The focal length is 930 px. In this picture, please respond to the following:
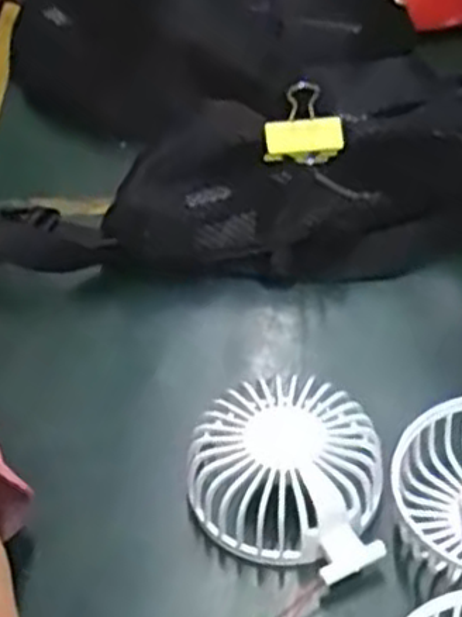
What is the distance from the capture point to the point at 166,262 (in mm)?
522

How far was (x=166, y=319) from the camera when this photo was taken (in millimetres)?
493

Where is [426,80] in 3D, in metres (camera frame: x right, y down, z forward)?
(0.112, -0.130, 0.545)

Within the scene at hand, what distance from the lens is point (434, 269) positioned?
0.511m

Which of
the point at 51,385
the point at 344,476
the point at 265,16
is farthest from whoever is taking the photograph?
the point at 265,16

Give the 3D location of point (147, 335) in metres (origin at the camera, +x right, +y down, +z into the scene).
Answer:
(-0.043, 0.014, 0.481)

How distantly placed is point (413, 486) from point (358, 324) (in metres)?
0.117

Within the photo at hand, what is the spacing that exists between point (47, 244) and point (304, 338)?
5.85 inches

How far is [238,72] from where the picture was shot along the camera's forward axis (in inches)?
22.90

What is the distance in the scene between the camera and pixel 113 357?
0.478 m

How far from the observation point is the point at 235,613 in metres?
0.379

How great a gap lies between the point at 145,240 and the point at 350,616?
240 mm

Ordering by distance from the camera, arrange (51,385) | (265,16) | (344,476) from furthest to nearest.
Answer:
(265,16), (51,385), (344,476)

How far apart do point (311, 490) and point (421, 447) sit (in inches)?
2.29

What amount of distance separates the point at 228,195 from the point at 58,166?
0.176 m

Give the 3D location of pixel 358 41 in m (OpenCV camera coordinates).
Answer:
(0.083, -0.172, 0.616)

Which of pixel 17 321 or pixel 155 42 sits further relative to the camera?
pixel 155 42

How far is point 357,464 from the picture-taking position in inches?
15.52

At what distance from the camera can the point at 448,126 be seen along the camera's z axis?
20.52 inches

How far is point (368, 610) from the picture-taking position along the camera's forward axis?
1.255ft

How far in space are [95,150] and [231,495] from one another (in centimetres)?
30.7

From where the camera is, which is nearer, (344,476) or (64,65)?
(344,476)

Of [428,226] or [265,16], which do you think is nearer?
[428,226]
